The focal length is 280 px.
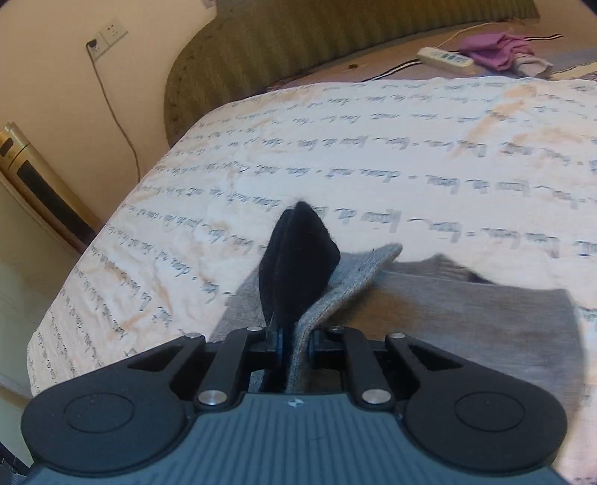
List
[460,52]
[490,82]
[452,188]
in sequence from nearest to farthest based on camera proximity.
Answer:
[452,188], [490,82], [460,52]

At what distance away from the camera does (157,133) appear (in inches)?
33.53

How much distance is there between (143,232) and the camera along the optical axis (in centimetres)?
45.9

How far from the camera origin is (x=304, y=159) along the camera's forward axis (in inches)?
15.13

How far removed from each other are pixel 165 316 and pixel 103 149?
0.835 meters

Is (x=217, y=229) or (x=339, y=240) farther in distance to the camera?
(x=217, y=229)

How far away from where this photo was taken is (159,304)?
1.040ft

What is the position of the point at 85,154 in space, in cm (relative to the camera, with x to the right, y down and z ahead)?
(-74.7, -34.0, 73.7)

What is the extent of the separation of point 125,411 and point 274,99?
0.663 m

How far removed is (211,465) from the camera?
3.7 centimetres

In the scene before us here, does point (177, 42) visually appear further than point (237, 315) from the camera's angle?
Yes

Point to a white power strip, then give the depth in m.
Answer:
(444, 58), 0.508 m

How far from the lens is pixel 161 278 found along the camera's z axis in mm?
346

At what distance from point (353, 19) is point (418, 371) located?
109.3 cm

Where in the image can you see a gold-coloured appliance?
[40,186]

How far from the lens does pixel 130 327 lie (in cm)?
31.6

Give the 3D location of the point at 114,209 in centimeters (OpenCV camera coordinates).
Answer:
(-70.4, -16.0, 91.0)

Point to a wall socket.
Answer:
(108, 37)

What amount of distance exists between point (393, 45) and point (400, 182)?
86.4cm

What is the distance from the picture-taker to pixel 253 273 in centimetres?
28.7

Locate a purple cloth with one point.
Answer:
(496, 50)
